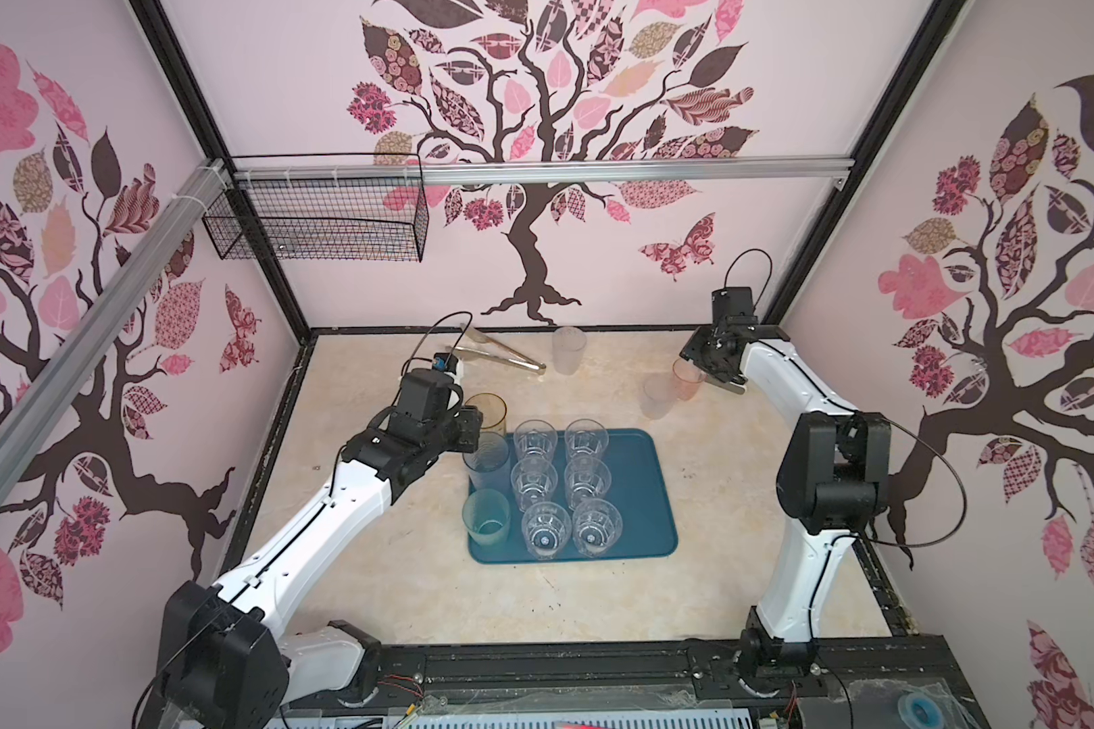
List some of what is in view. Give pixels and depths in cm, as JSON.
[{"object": "clear glass", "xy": [597, 525], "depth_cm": 89.8}, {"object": "green plastic cup", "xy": [486, 512], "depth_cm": 86.8}, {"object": "clear glass back tall", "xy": [569, 342], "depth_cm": 112.3}, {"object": "clear glass near pink", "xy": [536, 439], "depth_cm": 100.8}, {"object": "clear tumbler glass", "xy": [584, 478], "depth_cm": 94.2}, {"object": "grey blue plastic cup", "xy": [486, 469], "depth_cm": 92.6}]
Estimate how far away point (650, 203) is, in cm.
103.5
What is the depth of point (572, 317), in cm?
125.0
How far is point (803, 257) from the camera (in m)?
1.089
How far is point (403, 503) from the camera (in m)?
0.941
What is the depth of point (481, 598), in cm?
83.7
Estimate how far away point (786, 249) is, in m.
1.137
